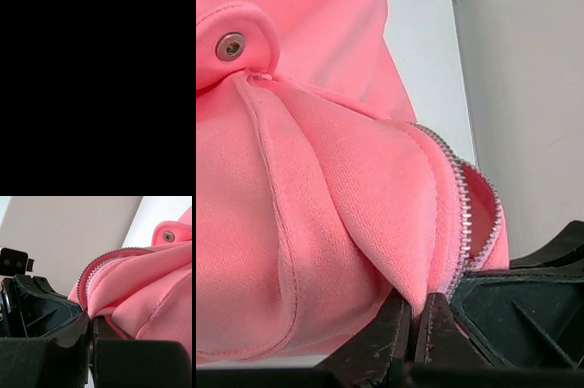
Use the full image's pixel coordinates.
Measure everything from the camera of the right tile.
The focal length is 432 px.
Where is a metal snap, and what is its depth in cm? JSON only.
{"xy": [230, 46], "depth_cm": 18.2}
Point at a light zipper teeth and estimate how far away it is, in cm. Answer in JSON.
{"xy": [465, 211], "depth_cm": 15.2}
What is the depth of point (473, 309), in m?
0.17
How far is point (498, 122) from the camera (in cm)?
76.3
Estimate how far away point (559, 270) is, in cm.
20.9
